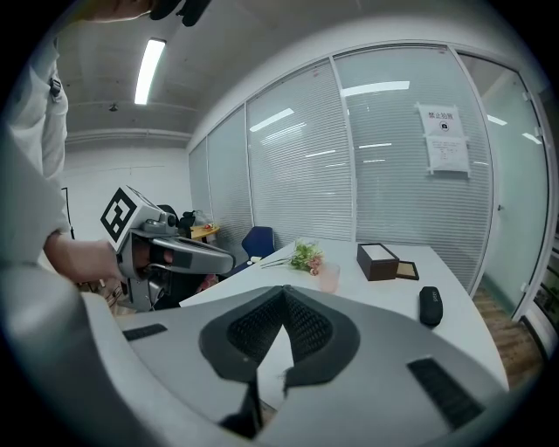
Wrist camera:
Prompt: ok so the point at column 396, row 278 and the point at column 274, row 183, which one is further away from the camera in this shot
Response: The point at column 274, row 183

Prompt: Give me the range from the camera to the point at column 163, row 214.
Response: 16 centimeters

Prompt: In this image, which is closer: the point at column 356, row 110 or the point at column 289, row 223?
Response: The point at column 356, row 110

